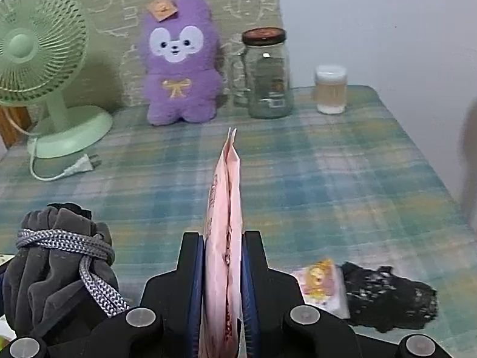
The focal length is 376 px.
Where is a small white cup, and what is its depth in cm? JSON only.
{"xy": [330, 89], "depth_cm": 58.8}
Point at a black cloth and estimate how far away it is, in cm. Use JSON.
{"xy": [389, 297], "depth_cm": 26.1}
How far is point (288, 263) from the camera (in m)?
0.35
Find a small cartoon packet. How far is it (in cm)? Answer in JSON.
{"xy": [320, 281], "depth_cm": 27.1}
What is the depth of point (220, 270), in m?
0.11
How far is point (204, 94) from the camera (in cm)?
62.4
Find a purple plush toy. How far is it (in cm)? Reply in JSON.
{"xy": [180, 62], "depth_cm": 59.9}
